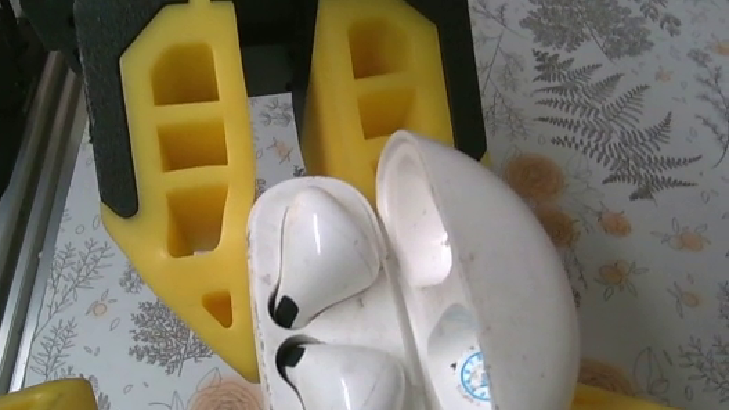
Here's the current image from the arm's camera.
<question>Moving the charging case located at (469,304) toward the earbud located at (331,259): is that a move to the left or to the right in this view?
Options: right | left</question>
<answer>left</answer>
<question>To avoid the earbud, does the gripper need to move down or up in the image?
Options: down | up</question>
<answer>down</answer>
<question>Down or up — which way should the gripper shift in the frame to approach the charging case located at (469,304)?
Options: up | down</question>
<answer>up</answer>
